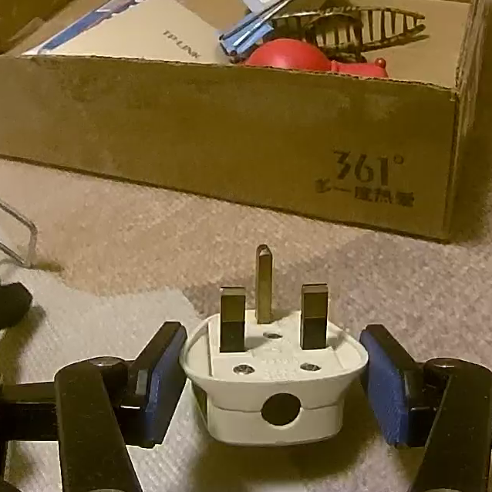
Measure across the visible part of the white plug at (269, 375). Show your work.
Real size ≈ 4.2 cm
Edges: (226, 442), (326, 289)
Size in pixels = sqrt((326 - 226)^2 + (442 - 289)^2) = 183 px
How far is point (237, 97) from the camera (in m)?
0.196
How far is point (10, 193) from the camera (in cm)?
26.4
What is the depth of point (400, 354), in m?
0.112
